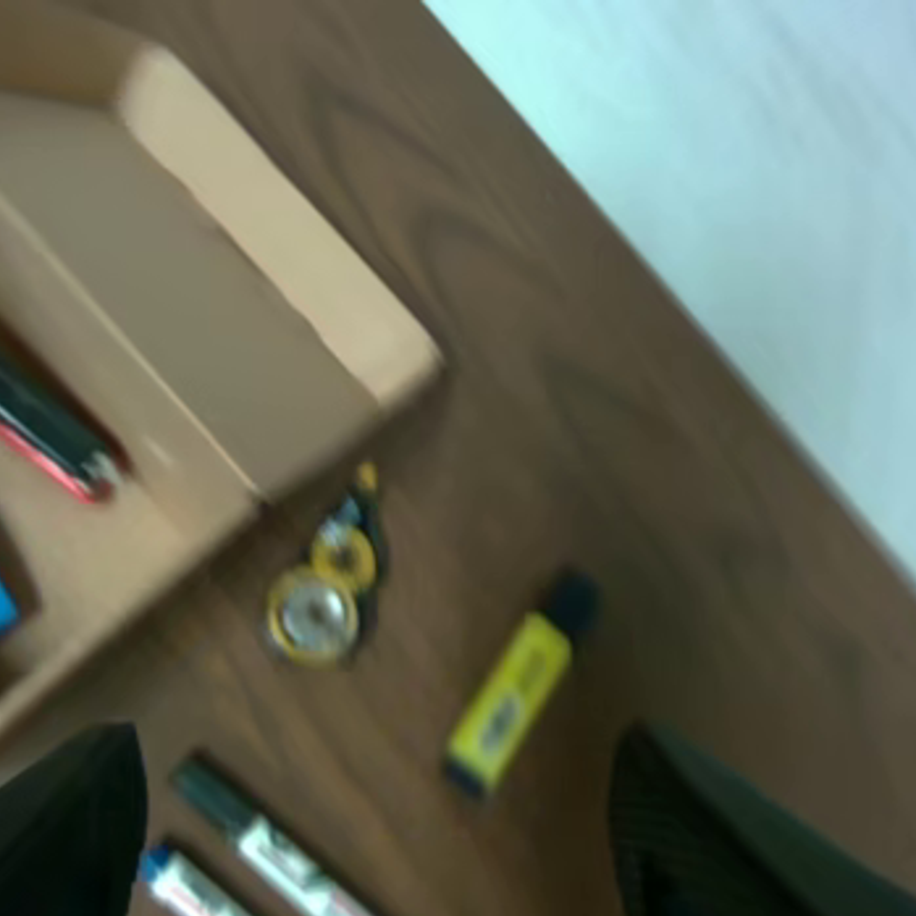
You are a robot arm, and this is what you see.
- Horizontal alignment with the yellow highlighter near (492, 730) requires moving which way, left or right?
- Right.
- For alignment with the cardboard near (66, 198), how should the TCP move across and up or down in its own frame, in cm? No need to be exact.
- 12 centimeters to the left, then 3 centimeters up.
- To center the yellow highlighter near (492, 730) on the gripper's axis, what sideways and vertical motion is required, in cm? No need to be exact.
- 5 centimeters to the right, then 19 centimeters down.
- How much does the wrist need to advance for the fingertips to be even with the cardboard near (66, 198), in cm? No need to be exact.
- 26 centimeters.
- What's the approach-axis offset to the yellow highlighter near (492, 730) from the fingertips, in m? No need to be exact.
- 0.23 meters.
